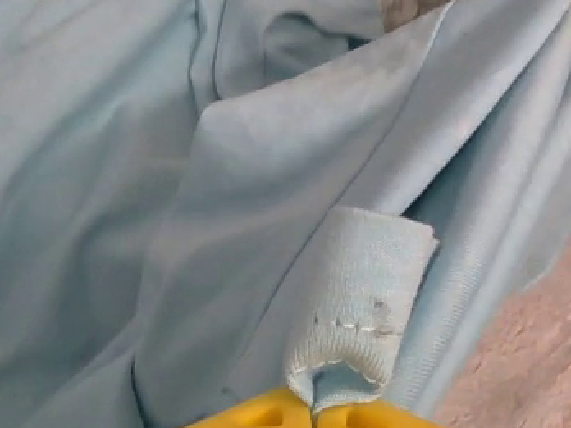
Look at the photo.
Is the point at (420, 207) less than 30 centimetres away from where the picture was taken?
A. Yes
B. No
A.
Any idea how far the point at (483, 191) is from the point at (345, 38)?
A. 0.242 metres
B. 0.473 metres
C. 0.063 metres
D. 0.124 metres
A.
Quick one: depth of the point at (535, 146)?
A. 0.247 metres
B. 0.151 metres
B.
